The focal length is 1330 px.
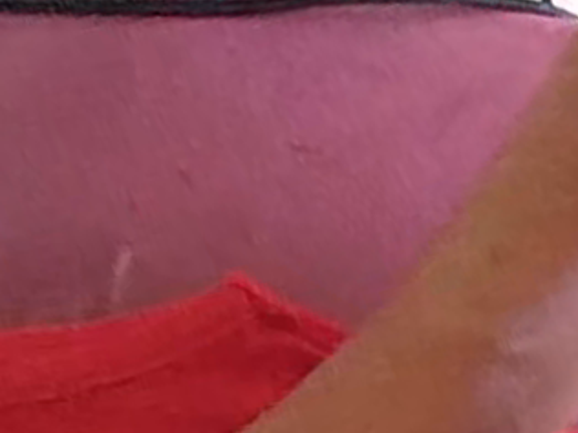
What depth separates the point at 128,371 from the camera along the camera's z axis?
352 mm

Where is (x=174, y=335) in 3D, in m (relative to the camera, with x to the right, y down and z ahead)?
(-0.031, 0.032, 0.358)

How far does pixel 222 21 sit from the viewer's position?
0.48 meters

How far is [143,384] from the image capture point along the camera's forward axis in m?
0.35

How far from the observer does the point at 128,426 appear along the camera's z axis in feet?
1.12

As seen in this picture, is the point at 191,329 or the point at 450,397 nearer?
the point at 450,397

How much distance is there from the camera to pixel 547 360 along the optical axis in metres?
0.28

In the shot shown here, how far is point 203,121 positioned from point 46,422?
0.15m

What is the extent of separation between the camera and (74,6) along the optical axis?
1.584 ft

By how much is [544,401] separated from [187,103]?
0.22 m

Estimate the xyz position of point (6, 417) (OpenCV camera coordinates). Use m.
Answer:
(-0.074, 0.053, 0.345)

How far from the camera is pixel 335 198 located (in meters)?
0.44

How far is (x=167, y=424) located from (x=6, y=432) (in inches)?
1.66

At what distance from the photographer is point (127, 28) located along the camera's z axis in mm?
479

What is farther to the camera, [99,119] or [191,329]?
[99,119]

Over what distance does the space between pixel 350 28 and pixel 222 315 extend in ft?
0.53

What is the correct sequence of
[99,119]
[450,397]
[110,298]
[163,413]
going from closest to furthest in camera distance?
[450,397]
[163,413]
[110,298]
[99,119]

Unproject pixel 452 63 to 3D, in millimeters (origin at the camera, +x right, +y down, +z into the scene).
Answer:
(59, -55, 483)

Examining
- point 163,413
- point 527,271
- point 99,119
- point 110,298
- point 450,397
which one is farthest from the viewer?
point 99,119

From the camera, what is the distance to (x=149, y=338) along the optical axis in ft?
1.18

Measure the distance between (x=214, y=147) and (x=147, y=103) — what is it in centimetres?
2.9

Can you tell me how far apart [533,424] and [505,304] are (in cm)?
2.6

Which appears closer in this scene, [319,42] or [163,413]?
[163,413]
